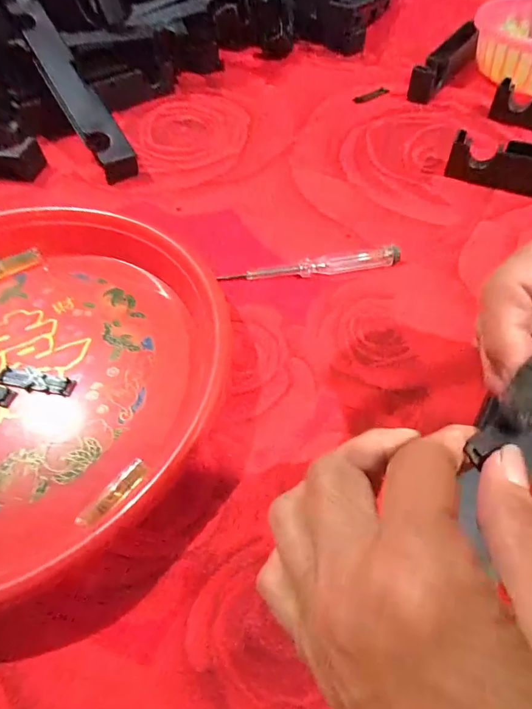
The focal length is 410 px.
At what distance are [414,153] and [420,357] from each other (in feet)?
0.781

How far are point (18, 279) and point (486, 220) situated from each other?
0.351m

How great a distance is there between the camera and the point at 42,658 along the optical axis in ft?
0.554

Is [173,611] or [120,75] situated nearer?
[173,611]

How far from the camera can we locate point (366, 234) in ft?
1.063

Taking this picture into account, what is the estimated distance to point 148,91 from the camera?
44.3 centimetres

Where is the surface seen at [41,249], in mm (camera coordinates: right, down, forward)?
(-163, -76, 308)

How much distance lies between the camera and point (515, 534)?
11.8 cm

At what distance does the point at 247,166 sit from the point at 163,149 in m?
0.086

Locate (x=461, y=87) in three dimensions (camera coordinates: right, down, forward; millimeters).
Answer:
(212, -289, 453)

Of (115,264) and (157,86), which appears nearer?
(115,264)

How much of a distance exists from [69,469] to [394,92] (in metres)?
0.492

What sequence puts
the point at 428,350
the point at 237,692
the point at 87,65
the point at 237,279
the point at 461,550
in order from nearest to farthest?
the point at 461,550, the point at 237,692, the point at 428,350, the point at 237,279, the point at 87,65

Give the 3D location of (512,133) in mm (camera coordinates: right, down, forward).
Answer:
(244, -218, 409)

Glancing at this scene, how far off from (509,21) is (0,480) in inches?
26.73

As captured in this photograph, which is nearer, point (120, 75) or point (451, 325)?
point (451, 325)

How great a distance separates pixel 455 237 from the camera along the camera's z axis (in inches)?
12.24

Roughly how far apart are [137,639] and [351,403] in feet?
0.495

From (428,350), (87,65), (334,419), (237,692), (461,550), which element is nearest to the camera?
(461,550)

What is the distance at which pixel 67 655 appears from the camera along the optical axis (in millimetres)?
169

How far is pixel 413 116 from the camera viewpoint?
429 mm

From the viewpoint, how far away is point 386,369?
0.248m

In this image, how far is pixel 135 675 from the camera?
0.163m
